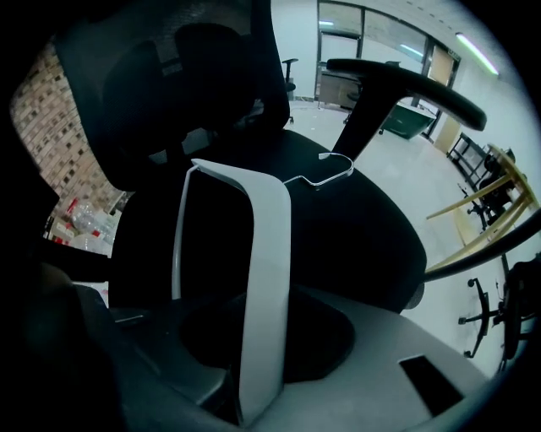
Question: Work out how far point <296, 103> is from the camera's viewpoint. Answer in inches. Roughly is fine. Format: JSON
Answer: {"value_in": 137}

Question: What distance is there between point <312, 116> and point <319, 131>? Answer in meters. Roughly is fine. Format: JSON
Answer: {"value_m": 0.94}

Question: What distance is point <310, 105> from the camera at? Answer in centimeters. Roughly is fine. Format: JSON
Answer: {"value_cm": 325}

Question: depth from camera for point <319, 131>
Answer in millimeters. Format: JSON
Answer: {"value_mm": 2089}

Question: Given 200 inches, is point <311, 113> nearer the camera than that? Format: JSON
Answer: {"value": true}

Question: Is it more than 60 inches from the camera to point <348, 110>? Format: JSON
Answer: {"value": true}

